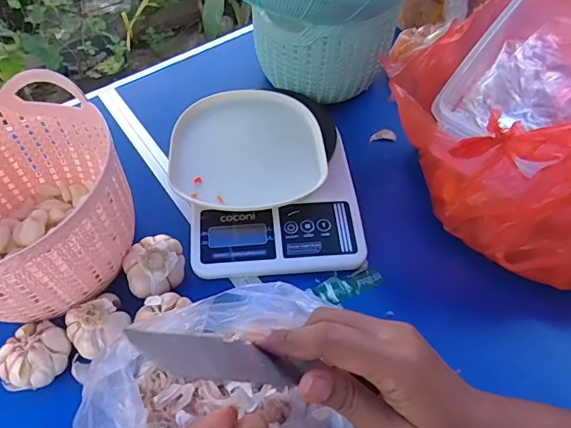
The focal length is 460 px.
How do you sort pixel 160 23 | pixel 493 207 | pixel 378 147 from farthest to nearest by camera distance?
pixel 160 23 → pixel 378 147 → pixel 493 207

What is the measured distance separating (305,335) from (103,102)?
0.43 metres

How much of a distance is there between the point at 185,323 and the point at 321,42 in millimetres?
304

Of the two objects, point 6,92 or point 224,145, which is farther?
point 224,145

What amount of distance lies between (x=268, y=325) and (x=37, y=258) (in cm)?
16.7

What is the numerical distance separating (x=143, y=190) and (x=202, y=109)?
0.353 feet

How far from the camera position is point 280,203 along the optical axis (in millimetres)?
434

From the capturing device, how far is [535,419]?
28.6 cm

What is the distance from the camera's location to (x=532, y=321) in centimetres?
41.2

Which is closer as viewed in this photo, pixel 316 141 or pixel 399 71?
pixel 399 71

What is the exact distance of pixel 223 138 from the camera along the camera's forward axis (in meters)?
0.46

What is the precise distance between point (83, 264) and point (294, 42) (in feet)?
0.97

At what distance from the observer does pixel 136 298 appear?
0.39m

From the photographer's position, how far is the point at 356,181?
53.4 cm

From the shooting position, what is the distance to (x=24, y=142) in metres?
0.42

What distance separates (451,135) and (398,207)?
133mm

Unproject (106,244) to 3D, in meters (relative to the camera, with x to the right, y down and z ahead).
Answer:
(-0.144, 0.025, 0.361)

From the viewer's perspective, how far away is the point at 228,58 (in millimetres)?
568

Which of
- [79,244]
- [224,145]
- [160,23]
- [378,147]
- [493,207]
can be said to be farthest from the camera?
[160,23]

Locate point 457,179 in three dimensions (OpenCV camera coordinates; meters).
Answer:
(0.155, -0.032, 0.418)

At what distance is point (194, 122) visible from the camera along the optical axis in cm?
46.4

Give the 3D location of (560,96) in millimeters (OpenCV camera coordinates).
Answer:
(264, -114, 444)

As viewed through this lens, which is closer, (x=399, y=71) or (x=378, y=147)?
(x=399, y=71)
